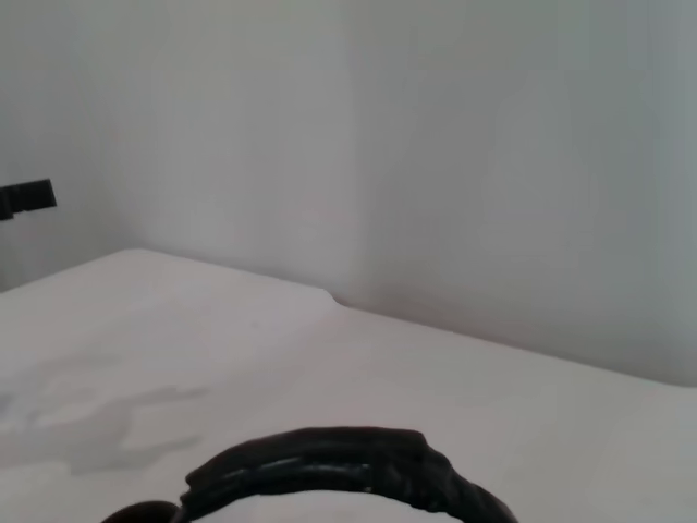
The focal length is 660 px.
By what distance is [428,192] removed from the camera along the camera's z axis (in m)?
0.60

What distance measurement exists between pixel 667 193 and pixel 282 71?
14.95 inches

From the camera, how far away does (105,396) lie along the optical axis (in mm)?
562

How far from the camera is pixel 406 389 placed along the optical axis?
0.51 metres

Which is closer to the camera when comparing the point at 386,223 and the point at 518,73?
the point at 518,73

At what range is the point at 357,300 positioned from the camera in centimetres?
70.8

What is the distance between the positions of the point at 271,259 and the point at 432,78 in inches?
12.81

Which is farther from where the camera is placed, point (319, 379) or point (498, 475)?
point (319, 379)

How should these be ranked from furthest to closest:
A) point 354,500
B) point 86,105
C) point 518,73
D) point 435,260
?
1. point 86,105
2. point 435,260
3. point 518,73
4. point 354,500

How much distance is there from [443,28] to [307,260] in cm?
31.0

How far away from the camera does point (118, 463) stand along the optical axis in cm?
46.4

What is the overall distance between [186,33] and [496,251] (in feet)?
1.40

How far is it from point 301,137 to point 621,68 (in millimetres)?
328

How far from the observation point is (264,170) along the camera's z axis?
73.7cm

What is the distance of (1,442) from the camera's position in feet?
1.68

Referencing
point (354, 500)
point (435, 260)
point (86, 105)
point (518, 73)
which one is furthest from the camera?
point (86, 105)

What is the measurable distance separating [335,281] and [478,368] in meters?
0.24

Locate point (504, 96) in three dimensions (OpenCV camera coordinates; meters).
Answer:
(0.115, -0.129, 0.514)

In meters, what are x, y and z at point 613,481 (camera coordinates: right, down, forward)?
(0.149, 0.127, 0.387)

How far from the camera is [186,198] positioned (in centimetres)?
85.8

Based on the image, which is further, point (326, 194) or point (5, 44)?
point (5, 44)

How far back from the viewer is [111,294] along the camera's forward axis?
2.648ft

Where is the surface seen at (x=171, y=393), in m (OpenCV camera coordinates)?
(-0.153, 0.108, 0.549)
